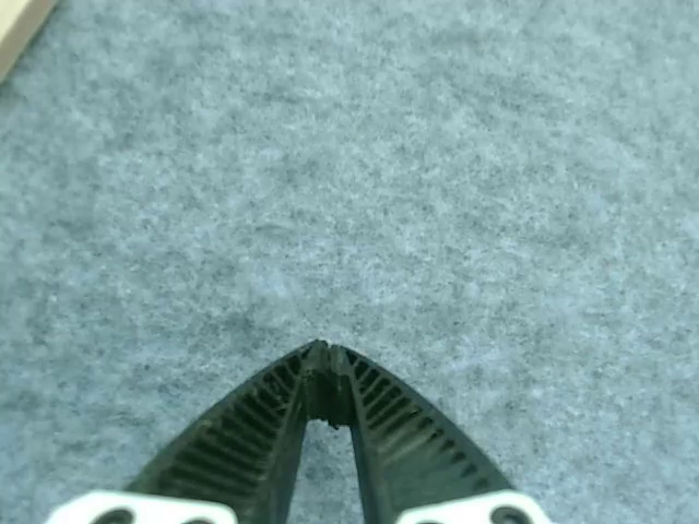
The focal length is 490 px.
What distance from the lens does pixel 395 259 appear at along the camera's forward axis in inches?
5.61

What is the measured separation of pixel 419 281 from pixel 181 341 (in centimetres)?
6.7

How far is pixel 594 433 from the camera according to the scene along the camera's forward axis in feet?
0.476

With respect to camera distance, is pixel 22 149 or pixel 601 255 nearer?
pixel 22 149

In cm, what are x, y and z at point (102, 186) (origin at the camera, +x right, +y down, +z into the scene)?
(-6.8, -2.0, 13.0)

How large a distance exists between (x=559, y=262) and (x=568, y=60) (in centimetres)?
7.0

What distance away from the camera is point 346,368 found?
0.112 m

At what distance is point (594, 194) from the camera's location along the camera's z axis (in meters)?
0.159

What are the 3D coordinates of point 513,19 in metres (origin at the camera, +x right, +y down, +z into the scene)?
(0.051, -0.082, 0.166)

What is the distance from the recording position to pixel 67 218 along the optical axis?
0.127 metres

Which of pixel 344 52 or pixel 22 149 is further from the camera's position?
pixel 344 52

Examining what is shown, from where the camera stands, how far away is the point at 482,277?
14.7 cm

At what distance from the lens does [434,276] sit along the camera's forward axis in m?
0.144

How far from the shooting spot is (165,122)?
136mm

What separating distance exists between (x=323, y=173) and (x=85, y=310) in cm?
7.2

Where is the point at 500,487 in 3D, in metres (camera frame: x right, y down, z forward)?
(0.023, 0.037, 0.081)

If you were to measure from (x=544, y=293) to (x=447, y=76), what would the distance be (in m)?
0.074

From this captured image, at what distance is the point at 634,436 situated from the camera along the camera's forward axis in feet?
0.483

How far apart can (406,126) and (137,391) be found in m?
0.105

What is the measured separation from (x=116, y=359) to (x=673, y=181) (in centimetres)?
17.9

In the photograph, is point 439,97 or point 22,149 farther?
point 439,97
